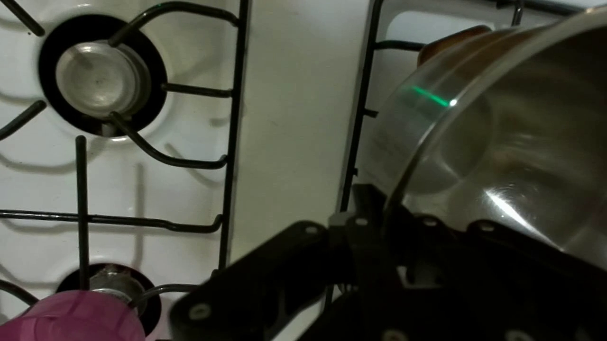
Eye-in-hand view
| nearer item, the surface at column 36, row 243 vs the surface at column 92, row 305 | surface at column 92, row 305 |
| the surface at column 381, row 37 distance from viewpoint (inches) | 12.2 |
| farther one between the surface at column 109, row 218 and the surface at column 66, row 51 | surface at column 109, row 218 |
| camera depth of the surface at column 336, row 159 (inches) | 13.3 |
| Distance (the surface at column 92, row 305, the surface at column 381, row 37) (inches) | 12.9 |
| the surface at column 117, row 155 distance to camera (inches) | 12.4 |
